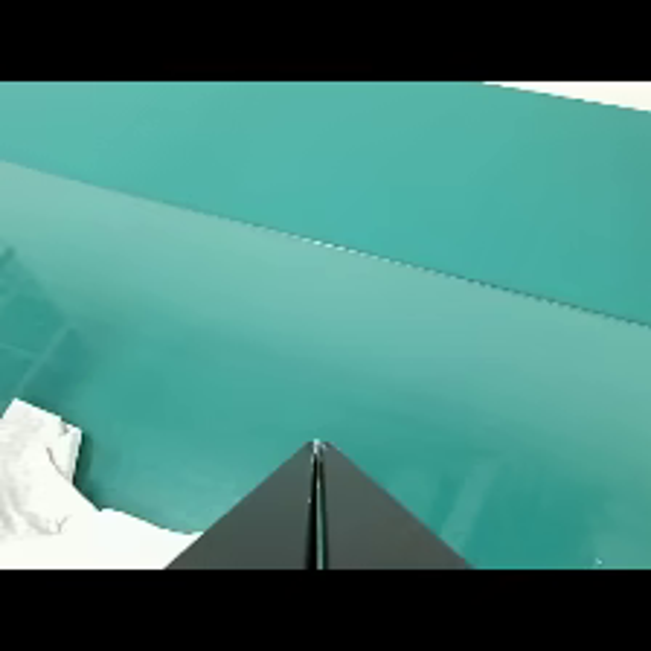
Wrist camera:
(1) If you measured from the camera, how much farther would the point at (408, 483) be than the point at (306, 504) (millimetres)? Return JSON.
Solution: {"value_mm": 474}
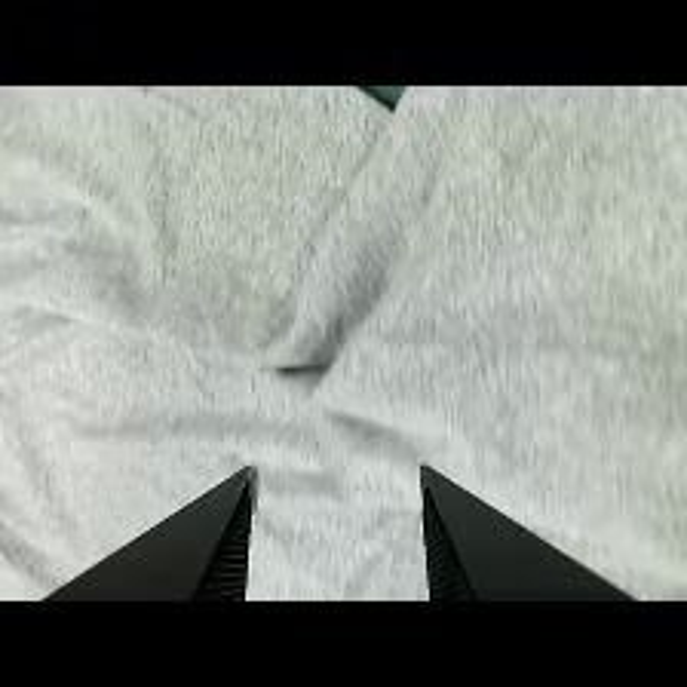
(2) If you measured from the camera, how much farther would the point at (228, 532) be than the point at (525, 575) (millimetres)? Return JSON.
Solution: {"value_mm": 30}
